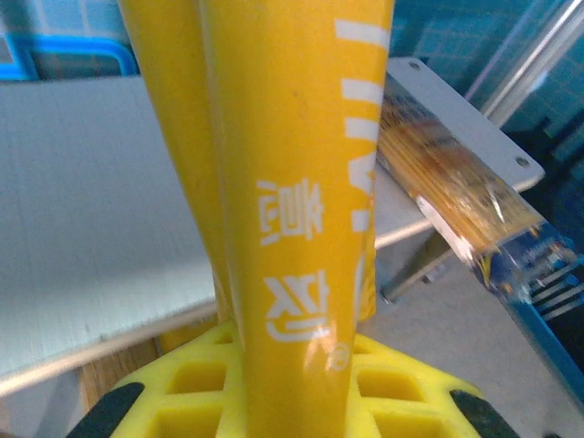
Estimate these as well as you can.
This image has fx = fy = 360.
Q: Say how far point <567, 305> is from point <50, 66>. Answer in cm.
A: ~87.4 centimetres.
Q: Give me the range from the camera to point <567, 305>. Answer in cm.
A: ~64.2 centimetres.
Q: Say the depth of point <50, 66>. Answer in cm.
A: ~38.8 centimetres.
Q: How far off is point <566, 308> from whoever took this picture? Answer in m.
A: ~0.644 metres.
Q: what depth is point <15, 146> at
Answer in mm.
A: ~208 millimetres.
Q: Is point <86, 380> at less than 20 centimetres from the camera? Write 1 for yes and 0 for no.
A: 0
